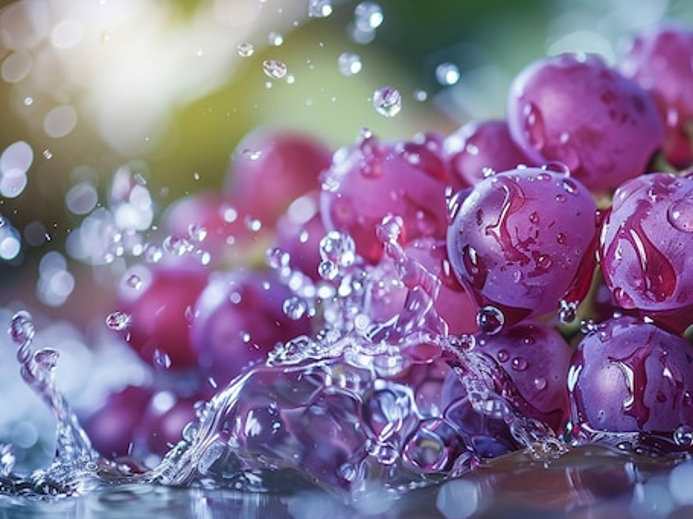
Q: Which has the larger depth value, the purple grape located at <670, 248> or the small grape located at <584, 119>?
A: The small grape.
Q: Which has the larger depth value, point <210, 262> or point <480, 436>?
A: Point <210, 262>.
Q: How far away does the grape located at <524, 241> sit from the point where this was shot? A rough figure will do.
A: 8 inches.
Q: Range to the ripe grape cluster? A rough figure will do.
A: 8 inches.
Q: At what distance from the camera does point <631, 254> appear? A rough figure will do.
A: 8 inches.
